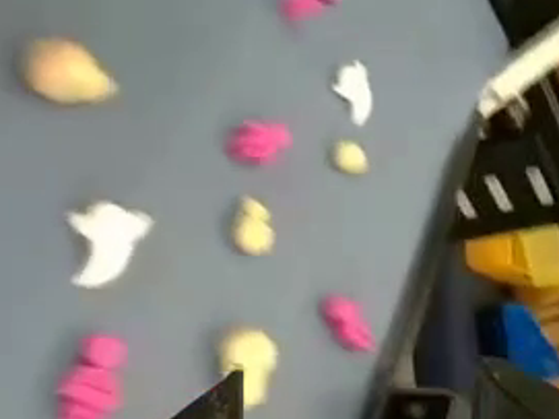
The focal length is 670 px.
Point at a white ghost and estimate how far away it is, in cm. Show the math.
Pixel: (114, 226)
Opposite edges: (109, 202), (114, 280)
Size in pixels = √((114 − 109)² + (280 − 202)²) = 78 px
Actual size ≈ 2.9 cm
Depth = focal length × actual size / size in pixels = 670 × 2.9 / 78 = 24.9 cm
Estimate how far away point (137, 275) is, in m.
0.264
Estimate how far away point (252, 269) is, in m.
0.314
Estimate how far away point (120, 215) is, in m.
0.249
